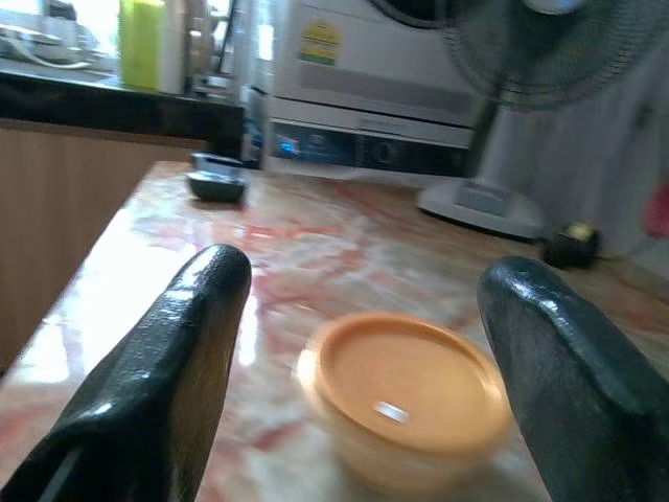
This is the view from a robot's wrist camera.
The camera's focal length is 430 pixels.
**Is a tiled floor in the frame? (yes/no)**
No.

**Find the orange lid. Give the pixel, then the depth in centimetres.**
column 402, row 392, 24.8 centimeters

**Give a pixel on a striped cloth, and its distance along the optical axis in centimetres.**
Not in the image.

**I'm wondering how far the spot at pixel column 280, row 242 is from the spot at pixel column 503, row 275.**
Approximately 44.5 centimeters.

